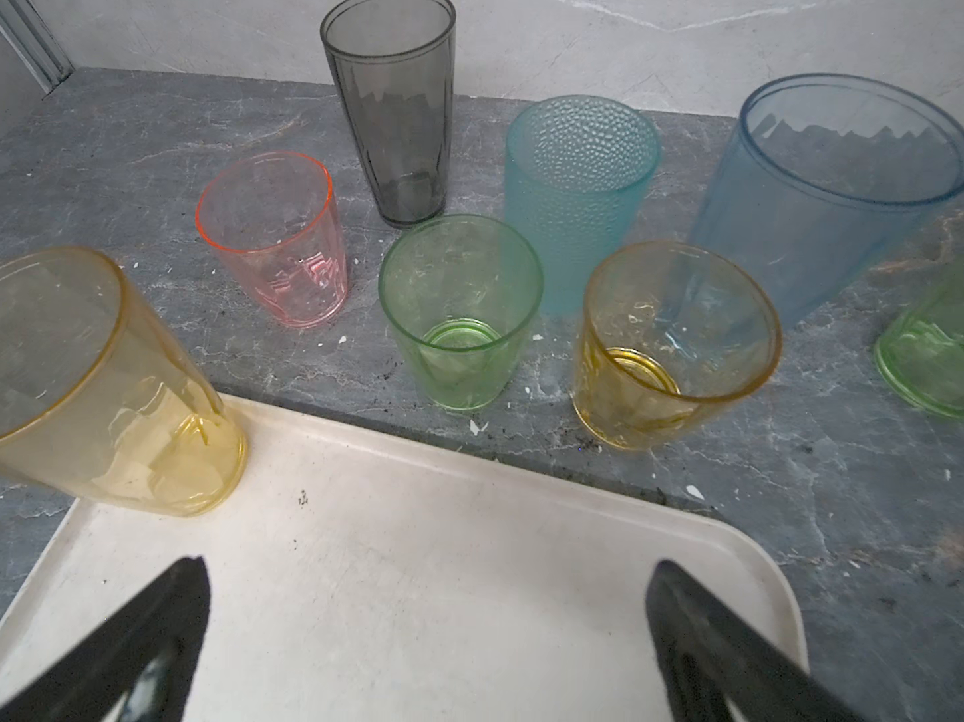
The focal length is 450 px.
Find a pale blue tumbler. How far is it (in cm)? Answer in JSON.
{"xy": [585, 208], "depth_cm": 22.3}
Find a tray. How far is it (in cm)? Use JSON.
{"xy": [430, 582], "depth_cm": 23.4}
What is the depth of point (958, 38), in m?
0.349
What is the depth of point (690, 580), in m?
0.083
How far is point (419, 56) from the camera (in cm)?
25.7
